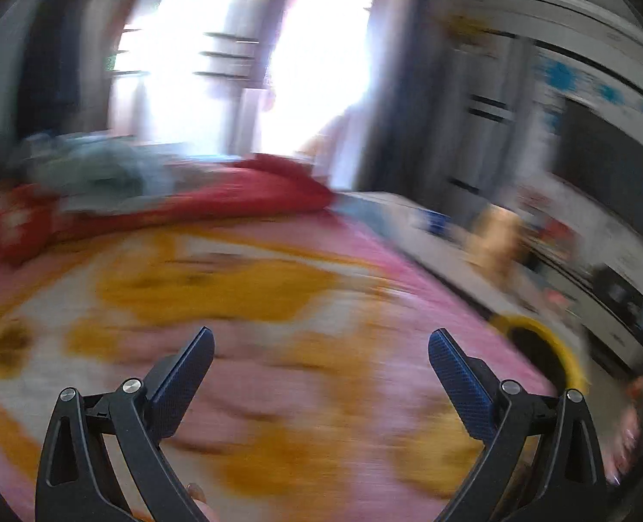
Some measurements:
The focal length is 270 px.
**what depth is the yellow-rimmed bin at (539, 345) at
Answer in a sentence.**
I'd estimate 0.456 meters.

**Quick one: how much further out is the spot at (201, 81) than the spot at (171, 445)? Tell me briefly.**
Just about 1.019 meters.

**How far back from the lens is the spot at (153, 206)? Answer in a sentence.**
It's about 0.370 meters away.

**Check whether the spot at (490, 105) lies at a greater depth than the spot at (453, 432). (yes/no)**
Yes.

**Are the camera and the spot at (350, 157) more than 0.83 meters apart? (yes/no)**
Yes.

**The spot at (521, 152) is how far from the camera? Tell me briefly.**
About 1.709 meters from the camera.

**Using depth, how far is the spot at (350, 157) from the yellow-rimmed bin at (539, 345)? Tell me briefly.**
Just about 1.829 meters.

**Compute the norm of the vector from the spot at (453, 432) to the spot at (490, 105). Answer in a sentence.**
It's about 2.710 meters.

